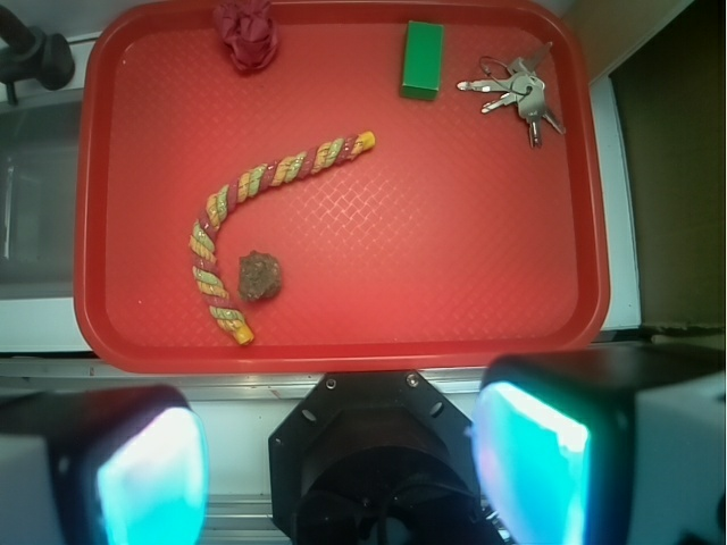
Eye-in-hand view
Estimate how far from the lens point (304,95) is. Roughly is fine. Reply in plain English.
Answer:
The photo places point (304,95) at a depth of 296 millimetres.
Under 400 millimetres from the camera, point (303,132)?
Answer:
Yes
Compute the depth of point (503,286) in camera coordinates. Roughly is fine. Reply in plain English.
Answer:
Point (503,286) appears at a camera distance of 288 millimetres.
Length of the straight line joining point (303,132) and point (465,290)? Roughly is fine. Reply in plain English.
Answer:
The distance from point (303,132) to point (465,290) is 176 millimetres.
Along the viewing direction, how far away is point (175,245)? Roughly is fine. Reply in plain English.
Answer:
Relative to the camera, point (175,245) sits at a depth of 284 millimetres.
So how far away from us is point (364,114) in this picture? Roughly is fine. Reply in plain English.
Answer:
Along the camera's viewing axis, point (364,114) is 296 millimetres out.
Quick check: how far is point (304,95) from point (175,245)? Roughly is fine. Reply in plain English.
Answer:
Straight-line distance, point (304,95) to point (175,245): 156 millimetres.
